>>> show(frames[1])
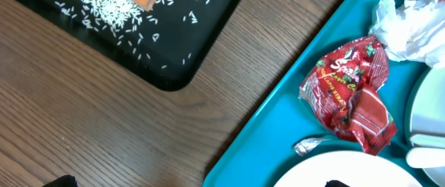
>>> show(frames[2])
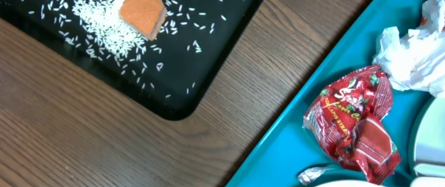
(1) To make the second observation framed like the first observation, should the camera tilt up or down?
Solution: down
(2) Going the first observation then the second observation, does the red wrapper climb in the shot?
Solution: no
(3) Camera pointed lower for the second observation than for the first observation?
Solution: no
